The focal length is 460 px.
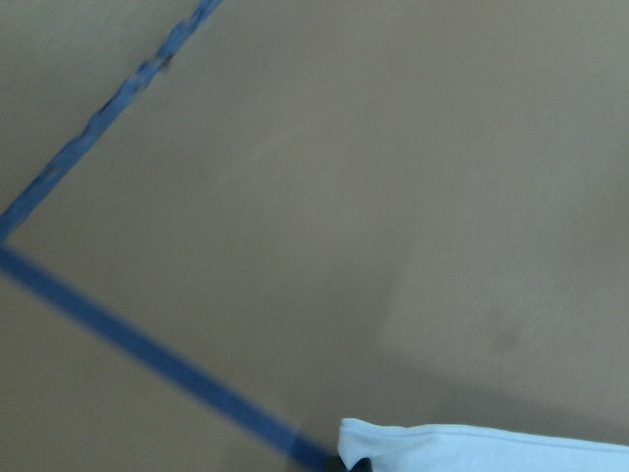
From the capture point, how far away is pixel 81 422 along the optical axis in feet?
0.595

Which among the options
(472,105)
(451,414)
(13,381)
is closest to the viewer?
(13,381)

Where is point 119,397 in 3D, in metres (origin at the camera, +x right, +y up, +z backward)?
(-0.080, -0.065, -0.186)

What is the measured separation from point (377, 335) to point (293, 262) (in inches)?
2.06

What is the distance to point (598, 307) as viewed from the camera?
0.768ft

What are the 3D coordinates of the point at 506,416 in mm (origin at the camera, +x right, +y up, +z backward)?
(87, -81, -208)

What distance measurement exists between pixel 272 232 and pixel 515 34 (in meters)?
0.205

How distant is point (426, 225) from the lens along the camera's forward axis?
234 millimetres

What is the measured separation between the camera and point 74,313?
195 mm

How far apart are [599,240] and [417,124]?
0.117 m

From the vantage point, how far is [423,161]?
0.810ft

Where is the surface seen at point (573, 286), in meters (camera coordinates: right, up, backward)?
(0.133, -0.025, -0.236)

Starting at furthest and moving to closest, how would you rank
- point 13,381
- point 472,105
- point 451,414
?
point 472,105, point 451,414, point 13,381

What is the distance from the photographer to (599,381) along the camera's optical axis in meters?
0.220

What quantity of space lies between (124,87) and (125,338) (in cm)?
12.7

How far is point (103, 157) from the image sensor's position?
21.9 cm

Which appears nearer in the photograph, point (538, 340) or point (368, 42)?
point (538, 340)

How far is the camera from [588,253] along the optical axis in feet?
0.800

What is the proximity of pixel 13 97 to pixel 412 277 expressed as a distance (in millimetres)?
214

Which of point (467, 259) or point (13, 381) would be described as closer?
point (13, 381)

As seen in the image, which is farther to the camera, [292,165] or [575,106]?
[575,106]

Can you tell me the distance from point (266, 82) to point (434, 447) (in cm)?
19.6

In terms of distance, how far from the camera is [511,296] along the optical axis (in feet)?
0.749
